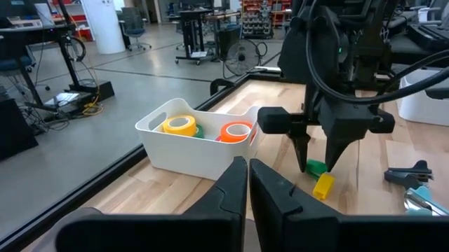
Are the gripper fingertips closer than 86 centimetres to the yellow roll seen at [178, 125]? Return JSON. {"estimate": true}
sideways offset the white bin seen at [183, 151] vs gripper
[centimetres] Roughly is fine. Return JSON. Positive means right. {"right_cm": -8}
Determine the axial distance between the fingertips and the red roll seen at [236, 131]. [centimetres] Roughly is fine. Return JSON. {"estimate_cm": 28}
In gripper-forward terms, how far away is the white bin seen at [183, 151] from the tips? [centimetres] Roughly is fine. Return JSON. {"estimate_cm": 22}
